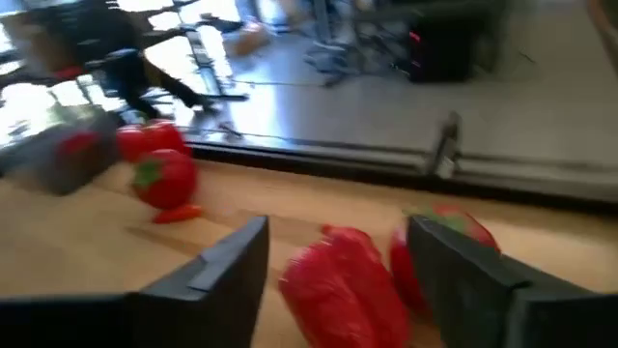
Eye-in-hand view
Ignoring sideways offset, the red bell pepper is ahead of the fingertips along the gripper's axis by 1.7 inches.
